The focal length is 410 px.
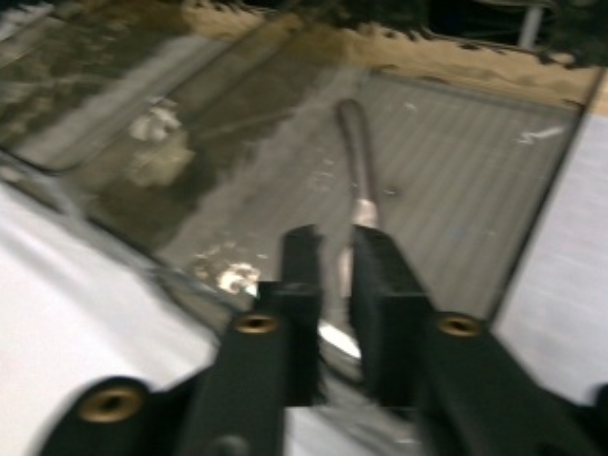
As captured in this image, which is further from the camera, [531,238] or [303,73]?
[303,73]

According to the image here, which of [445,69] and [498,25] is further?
[445,69]

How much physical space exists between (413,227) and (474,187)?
4.7cm

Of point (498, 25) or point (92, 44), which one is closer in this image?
point (498, 25)

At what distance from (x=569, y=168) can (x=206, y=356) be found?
230mm

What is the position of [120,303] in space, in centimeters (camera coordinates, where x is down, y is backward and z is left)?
(4.1, -22.4, 10.1)

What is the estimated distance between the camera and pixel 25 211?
0.934 feet

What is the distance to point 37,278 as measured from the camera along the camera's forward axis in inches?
9.59

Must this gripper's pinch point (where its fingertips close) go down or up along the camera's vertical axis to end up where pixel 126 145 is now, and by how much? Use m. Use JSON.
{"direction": "up", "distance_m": 0.047}

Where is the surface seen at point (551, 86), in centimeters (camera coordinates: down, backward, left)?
(-9.4, -27.7, -16.4)

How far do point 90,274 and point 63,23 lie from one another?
22.4 centimetres

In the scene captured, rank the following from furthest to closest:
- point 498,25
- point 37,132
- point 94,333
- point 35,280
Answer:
point 37,132
point 498,25
point 35,280
point 94,333

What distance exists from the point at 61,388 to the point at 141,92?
264 mm

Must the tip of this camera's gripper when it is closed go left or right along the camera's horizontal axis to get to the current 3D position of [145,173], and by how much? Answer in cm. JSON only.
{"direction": "left", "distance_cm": 9.0}

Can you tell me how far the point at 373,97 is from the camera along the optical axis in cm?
31.3

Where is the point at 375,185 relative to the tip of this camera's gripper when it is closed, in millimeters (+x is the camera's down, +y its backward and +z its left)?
(-33, -142, -38)

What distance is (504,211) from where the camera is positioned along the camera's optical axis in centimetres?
23.1

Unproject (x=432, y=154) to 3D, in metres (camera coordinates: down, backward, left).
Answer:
(-0.047, -0.266, -0.082)

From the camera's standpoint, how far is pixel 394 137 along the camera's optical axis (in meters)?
0.28

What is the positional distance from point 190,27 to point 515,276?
0.38 meters

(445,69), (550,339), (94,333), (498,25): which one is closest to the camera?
(550,339)

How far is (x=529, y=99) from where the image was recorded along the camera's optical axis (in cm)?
28.8

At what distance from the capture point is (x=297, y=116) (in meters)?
0.28

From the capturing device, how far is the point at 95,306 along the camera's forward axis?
22.5cm

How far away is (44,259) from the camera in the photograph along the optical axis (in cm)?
25.3

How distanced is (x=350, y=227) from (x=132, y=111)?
0.757 ft

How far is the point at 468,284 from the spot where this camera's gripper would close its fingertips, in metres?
0.12
